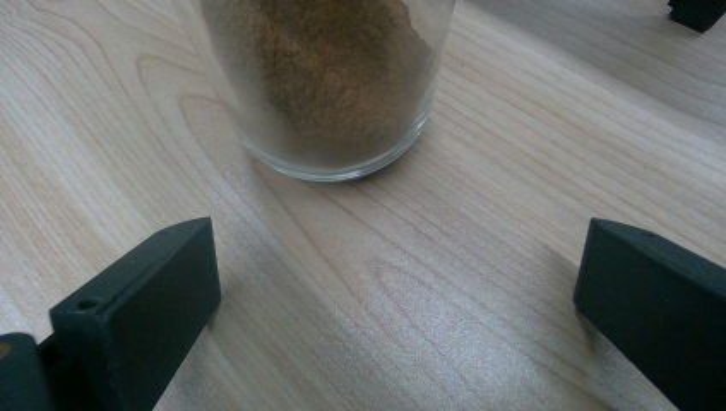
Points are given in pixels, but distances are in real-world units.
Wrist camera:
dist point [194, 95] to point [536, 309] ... 0.098 meters
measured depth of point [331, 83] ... 0.059 meters
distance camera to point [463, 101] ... 0.096 meters
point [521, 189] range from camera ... 0.085 meters
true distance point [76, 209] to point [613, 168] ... 0.124 meters
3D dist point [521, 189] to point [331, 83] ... 0.051 meters
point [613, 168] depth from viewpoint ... 0.086 meters
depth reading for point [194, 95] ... 0.100 meters
